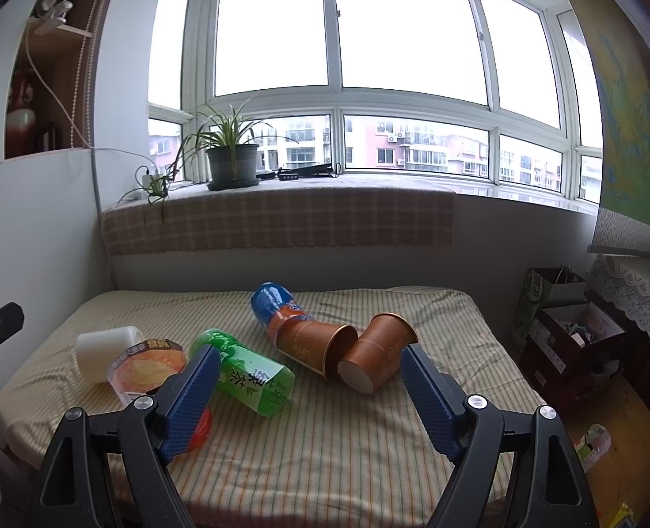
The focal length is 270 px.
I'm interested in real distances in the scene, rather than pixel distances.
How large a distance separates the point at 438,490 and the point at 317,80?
148.1 centimetres

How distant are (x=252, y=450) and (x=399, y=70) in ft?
5.178

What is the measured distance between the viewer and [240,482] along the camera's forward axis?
17.6cm

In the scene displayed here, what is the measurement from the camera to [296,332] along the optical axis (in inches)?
12.53

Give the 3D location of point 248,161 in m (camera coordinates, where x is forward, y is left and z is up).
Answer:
(0.671, 0.200, 0.275)

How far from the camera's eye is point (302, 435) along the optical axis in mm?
234

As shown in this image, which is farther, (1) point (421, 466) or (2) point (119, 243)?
(2) point (119, 243)

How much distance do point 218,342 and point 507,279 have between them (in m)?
0.743

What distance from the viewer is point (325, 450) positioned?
217 millimetres

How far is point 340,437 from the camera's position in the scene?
232mm

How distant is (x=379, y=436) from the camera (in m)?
0.230

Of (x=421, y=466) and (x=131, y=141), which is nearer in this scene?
(x=421, y=466)

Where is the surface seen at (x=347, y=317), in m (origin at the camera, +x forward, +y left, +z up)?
(0.441, -0.038, -0.088)

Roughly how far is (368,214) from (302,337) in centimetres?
36.5

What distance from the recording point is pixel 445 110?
116.1 centimetres

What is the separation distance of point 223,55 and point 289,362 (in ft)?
4.911

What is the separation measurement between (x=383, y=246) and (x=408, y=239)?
0.201 ft

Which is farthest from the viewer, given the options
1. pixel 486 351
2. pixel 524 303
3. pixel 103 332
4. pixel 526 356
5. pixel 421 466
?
pixel 524 303

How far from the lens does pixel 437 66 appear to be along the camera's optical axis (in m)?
1.105

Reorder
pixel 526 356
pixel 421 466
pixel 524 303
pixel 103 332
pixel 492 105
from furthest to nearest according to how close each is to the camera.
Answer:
pixel 492 105 → pixel 524 303 → pixel 526 356 → pixel 103 332 → pixel 421 466

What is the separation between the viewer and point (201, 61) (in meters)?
1.016

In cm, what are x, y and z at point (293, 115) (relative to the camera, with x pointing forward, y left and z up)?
(120.1, 14.5, 73.4)
